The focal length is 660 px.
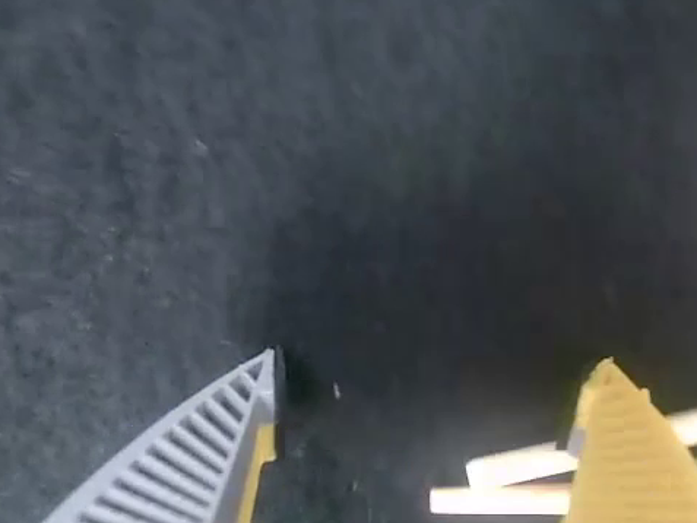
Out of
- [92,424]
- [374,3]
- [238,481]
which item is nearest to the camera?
[238,481]

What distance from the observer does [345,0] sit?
12.0 centimetres

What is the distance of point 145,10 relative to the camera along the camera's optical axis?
0.399 ft

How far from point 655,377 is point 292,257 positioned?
0.079m

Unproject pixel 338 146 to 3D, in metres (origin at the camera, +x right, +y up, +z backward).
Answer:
(-0.002, 0.022, -0.126)

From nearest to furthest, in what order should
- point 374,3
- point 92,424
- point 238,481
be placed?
point 238,481 → point 374,3 → point 92,424

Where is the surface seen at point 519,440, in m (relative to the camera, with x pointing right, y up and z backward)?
(0.037, -0.039, -0.140)

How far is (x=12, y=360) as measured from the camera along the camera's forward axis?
13.8cm

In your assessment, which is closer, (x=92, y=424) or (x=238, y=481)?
(x=238, y=481)

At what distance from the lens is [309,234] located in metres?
0.131

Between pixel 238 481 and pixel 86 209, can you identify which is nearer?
pixel 238 481

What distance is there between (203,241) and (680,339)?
9.9cm

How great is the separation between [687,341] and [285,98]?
0.094 meters

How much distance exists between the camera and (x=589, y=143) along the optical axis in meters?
0.125

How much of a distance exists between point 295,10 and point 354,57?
0.043 feet

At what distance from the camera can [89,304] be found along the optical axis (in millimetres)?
135

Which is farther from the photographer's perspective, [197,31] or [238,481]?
[197,31]

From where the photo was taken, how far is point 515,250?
13.0 centimetres

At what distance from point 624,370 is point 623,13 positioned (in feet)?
0.228

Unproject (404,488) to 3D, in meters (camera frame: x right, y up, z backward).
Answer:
(0.012, -0.050, -0.144)

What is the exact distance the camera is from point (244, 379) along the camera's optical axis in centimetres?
11.7

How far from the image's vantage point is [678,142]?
12.5 cm
